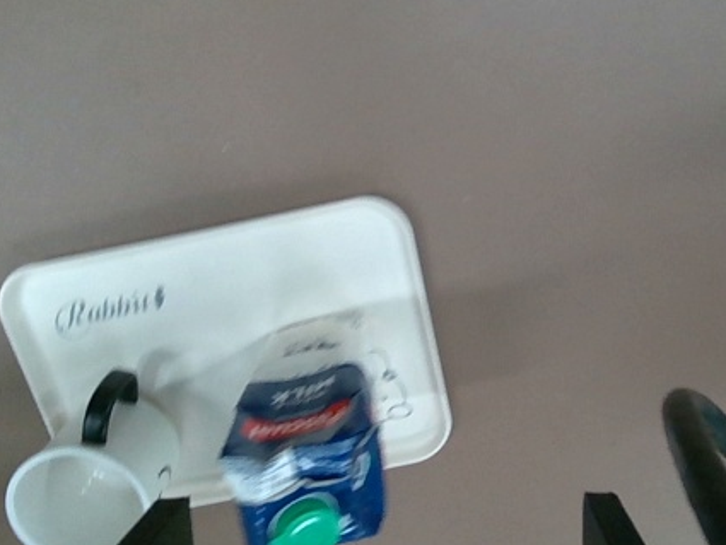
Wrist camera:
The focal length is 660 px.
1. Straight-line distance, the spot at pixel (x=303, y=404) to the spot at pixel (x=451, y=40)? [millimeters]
257 millimeters.
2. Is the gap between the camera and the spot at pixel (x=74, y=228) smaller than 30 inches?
Yep.
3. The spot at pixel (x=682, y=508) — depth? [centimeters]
55.3 centimeters.
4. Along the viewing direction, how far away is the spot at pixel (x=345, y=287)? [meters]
0.497 meters.
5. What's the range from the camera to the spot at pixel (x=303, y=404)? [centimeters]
38.3 centimeters.
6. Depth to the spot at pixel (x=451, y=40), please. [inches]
17.4 inches.
